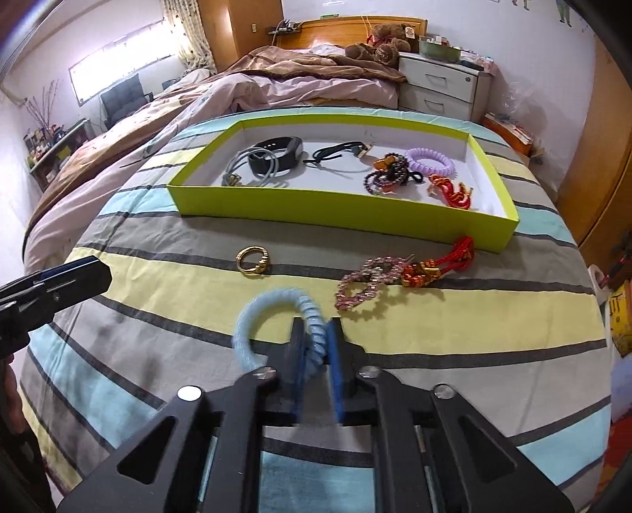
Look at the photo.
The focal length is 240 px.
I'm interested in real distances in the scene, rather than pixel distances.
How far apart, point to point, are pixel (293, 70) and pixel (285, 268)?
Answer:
About 99.4 centimetres, straight-line.
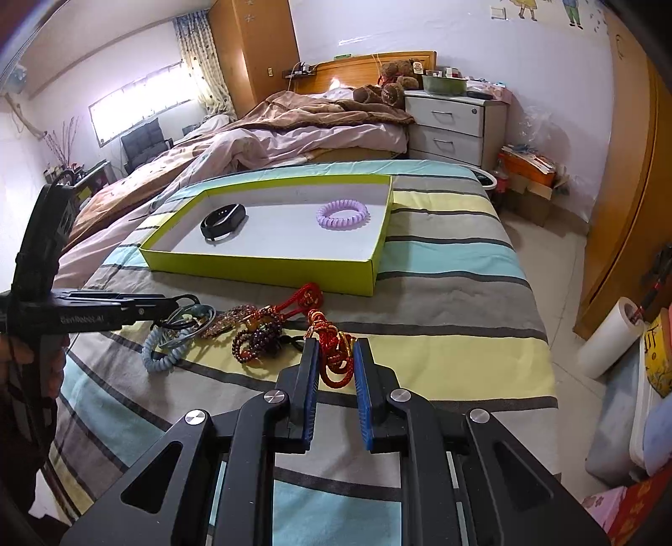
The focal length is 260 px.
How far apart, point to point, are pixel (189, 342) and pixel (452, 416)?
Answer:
About 19.3 centimetres, straight-line.
